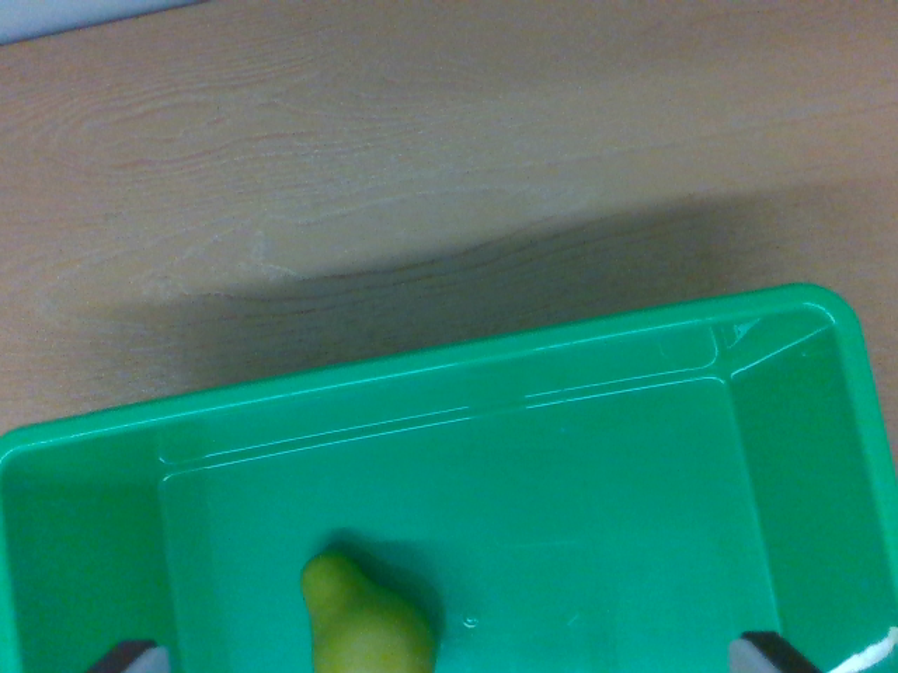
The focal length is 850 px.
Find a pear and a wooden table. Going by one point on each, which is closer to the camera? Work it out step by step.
Pear: at (364, 624), depth ≈ 44.2 cm
Wooden table: at (351, 154), depth ≈ 53.3 cm
Comparison: 44.2 < 53.3
Closer to the camera: pear
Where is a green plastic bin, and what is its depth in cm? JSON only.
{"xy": [463, 368], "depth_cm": 38.5}
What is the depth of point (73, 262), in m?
0.541
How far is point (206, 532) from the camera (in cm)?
51.4
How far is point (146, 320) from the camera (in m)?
0.534
